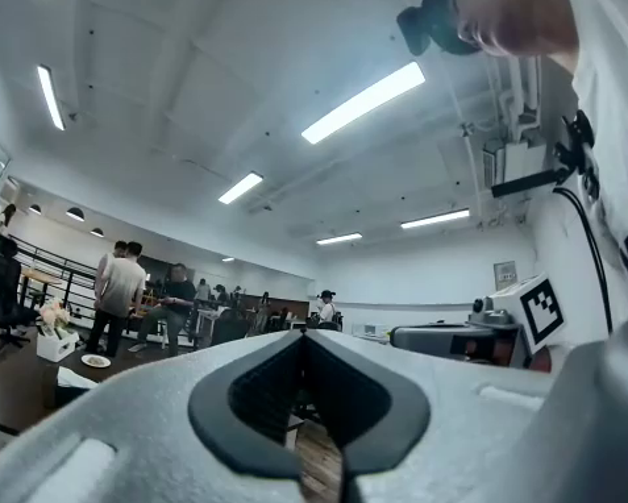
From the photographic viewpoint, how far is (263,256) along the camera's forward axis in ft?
16.241

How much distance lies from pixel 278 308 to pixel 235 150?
4.758 metres

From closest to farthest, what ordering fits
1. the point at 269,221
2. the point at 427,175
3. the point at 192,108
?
the point at 192,108 < the point at 427,175 < the point at 269,221

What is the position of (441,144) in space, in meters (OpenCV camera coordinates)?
(1.796, -1.459, 2.275)

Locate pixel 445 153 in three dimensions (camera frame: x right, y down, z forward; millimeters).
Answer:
(1937, -1394, 2405)

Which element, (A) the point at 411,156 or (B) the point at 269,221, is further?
(B) the point at 269,221

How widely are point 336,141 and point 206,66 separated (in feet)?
6.619

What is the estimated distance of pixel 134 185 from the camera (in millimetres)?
2839

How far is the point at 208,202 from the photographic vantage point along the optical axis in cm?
398.8

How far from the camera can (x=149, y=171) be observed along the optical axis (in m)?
3.043

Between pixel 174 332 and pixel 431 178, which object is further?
pixel 431 178

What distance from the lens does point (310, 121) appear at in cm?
239.7

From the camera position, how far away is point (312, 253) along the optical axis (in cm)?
622.6

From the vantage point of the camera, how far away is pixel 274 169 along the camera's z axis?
3395mm

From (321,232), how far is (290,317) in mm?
2968

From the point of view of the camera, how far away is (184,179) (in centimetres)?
360.8

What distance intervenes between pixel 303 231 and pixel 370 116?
366.8 cm

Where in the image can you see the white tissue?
(70, 379)
